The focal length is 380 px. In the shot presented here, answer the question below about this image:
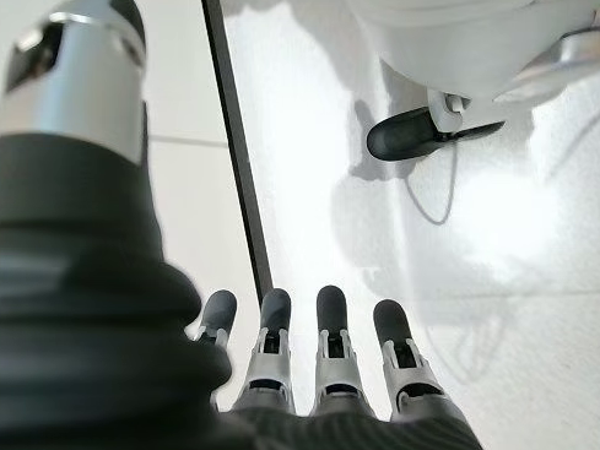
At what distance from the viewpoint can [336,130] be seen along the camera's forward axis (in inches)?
23.99

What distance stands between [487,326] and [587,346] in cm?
12.7

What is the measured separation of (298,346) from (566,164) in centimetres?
47.9

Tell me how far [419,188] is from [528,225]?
0.516 ft

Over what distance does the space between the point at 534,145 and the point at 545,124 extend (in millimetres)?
30

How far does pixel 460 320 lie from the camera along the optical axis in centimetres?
59.8

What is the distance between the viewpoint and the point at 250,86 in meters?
0.642

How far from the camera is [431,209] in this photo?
1.963 ft

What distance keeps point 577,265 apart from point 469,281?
13.9 centimetres

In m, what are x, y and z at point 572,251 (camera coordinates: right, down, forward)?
(0.380, 0.038, 0.564)

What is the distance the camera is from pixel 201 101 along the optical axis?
0.554 meters

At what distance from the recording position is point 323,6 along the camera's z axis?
59.4 centimetres

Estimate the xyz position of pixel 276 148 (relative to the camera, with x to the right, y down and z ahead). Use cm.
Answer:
(-3.9, -12.7, 63.9)

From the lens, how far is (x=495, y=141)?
1.883ft

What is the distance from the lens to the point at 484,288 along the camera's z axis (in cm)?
58.9

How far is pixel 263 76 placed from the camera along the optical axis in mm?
633

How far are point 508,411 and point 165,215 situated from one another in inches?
22.13

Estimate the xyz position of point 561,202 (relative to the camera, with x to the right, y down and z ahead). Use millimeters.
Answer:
(366, -31, 565)
